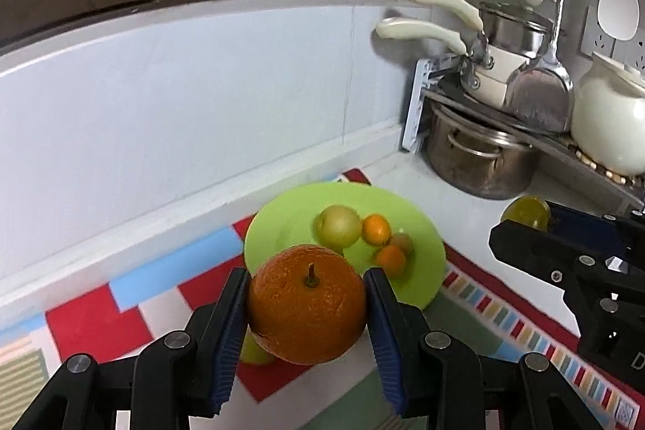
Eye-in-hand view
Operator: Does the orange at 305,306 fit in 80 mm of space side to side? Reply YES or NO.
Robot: YES
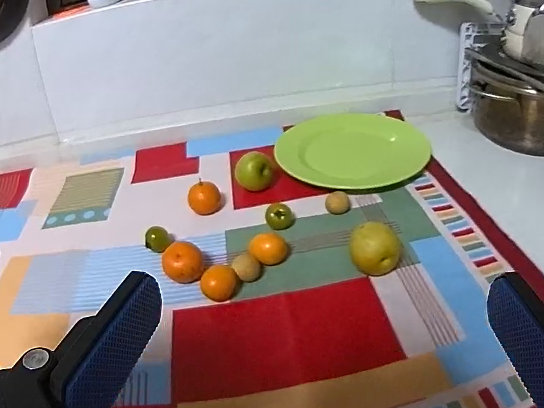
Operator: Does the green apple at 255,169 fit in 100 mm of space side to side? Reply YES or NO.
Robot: YES
